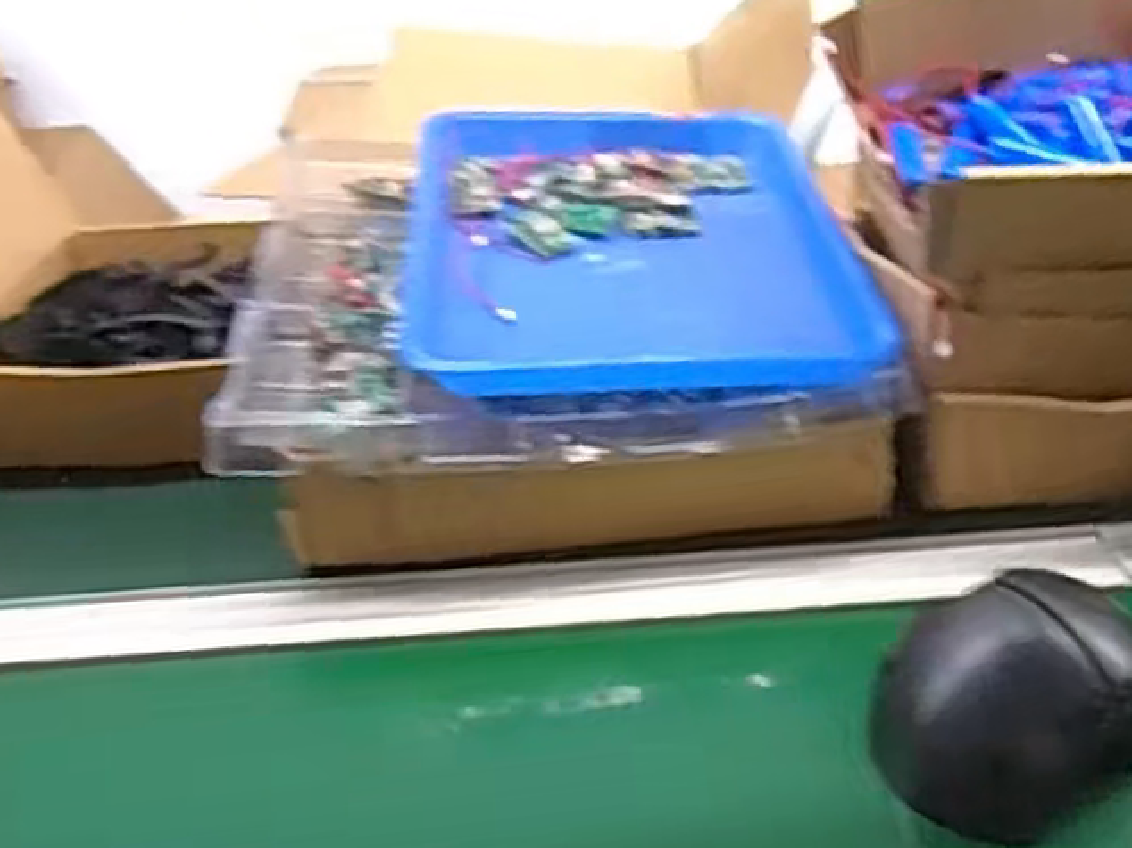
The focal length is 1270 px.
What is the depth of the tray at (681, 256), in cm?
75.4
